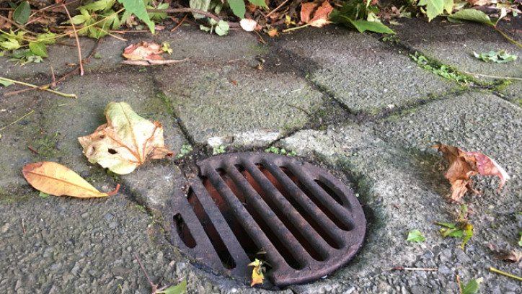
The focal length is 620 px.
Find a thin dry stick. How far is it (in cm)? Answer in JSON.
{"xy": [415, 269], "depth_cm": 45.4}
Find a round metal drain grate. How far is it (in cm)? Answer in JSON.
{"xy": [268, 217], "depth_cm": 50.3}
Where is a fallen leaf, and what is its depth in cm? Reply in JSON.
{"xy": [125, 140], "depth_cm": 52.8}
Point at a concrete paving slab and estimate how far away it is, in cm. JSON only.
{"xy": [360, 69], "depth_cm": 69.1}
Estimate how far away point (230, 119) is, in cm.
59.2
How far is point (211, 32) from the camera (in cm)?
76.6
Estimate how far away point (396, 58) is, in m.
0.720
